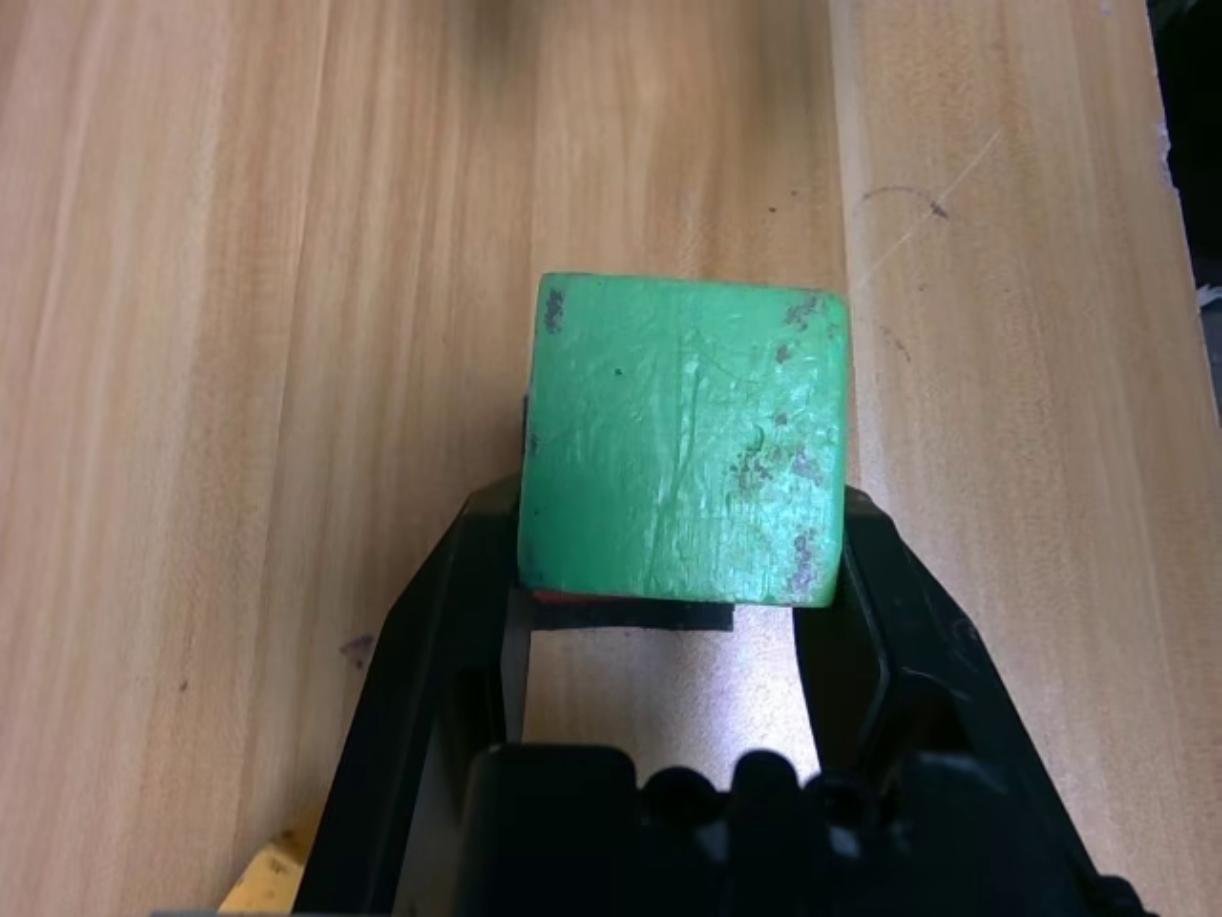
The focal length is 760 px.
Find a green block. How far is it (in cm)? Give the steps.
Position in the image: (684, 465)
Edges: (525, 429), (847, 451)
Apparent size = sqrt((847 - 525)**2 + (451 - 429)**2) = 323 px
Real size ~ 3.9 cm
Distance from the camera = focal length * real size / apparent size = 760 * 3.9 / 323 = 9.2 cm
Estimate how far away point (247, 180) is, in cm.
19.2
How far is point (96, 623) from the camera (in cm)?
16.5
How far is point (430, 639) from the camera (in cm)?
8.0
